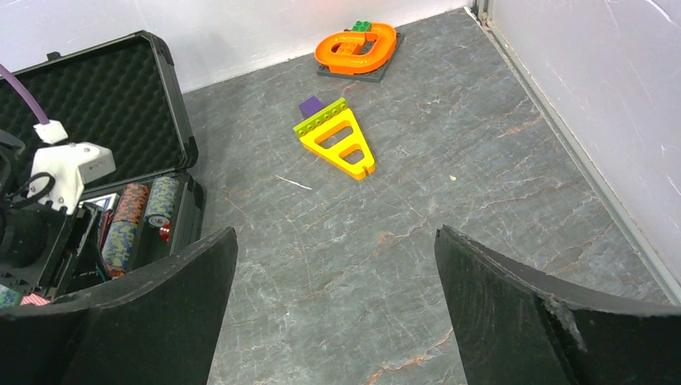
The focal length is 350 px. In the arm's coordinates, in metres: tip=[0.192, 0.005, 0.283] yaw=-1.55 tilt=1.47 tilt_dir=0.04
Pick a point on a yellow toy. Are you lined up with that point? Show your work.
Yellow toy: at (334, 118)
Going straight down, the gripper lands at: (401, 344)
Error right in the image ≈ -0.072 m
Error up in the image ≈ 0.341 m
Image right, in the arm's axes = (cos(yaw), sin(yaw)) = (cos(-1.55), sin(-1.55)) = (0.021, -1.000)
Image up, in the arm's axes = (-sin(yaw), cos(yaw)) = (1.000, 0.021)
Move = error right · image right + error up · image up = -0.072 · (0.021, -1.000) + 0.341 · (1.000, 0.021) = (0.339, 0.079) m
New position = tip + move = (0.192, 0.005) + (0.339, 0.079) = (0.531, 0.084) m
Distance to move = √(0.339² + 0.079²) = 0.348 m
Lined up (within 0.02 m)? 0.348 ≥ 0.02, so no
